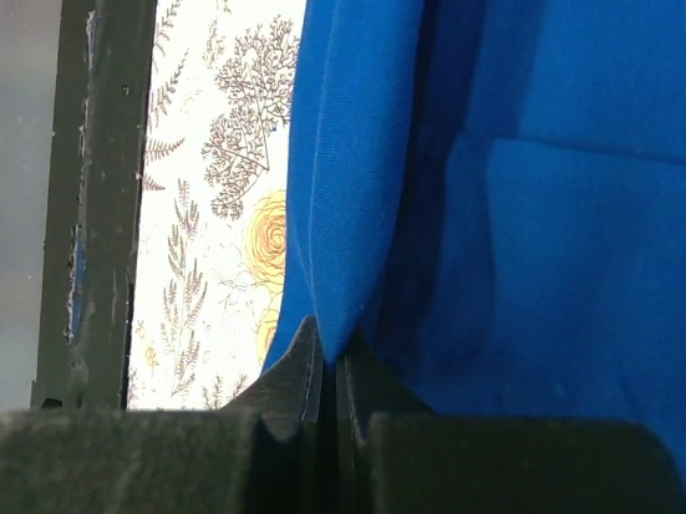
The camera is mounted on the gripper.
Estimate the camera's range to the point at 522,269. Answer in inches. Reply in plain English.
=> The range from the camera to the point at 522,269 is 4.9 inches.
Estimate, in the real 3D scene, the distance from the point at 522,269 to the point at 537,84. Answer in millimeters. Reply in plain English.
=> The real-world distance between the point at 522,269 and the point at 537,84 is approximately 47 millimeters.
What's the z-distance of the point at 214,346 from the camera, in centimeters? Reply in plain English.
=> Measured from the camera, the point at 214,346 is 21.6 centimeters away.
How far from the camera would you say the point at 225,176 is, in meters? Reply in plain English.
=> The camera sees the point at 225,176 at a depth of 0.213 meters.
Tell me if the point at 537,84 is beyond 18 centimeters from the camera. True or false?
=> false
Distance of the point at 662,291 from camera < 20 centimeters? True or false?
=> true
